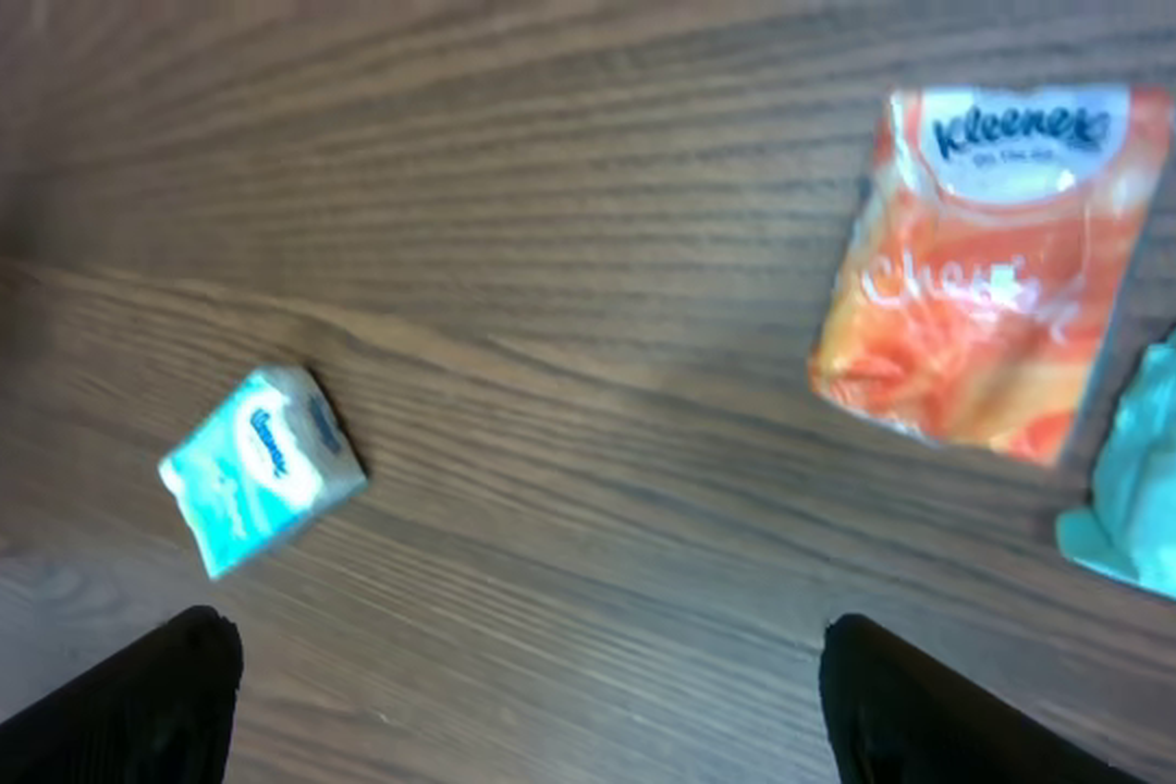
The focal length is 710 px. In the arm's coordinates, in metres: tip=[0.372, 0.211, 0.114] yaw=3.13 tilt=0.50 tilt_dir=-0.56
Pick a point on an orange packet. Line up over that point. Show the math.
Orange packet: at (996, 273)
Spot straight below the gripper: (727, 444)
Error right in the image ≈ 0.058 m
Error up in the image ≈ 0.050 m
Image right, in the arm's axes = (cos(yaw), sin(yaw)) = (cos(3.13), sin(3.13)) = (-1.000, 0.012)
Image up, in the arm's axes = (-sin(yaw), cos(yaw)) = (-0.012, -1.000)
Move = error right × image right + error up × image up = 0.058 × (-1.000, 0.012) + 0.050 × (-0.012, -1.000) = (-0.059, -0.049) m
Target = tip + move = (0.372, 0.211) + (-0.059, -0.049) = (0.313, 0.162) m
Distance to move = √((-0.059)² + (-0.049)²) = 0.077 m
Already lined up (within 0.02 m)? 0.077 ≥ 0.02, so no
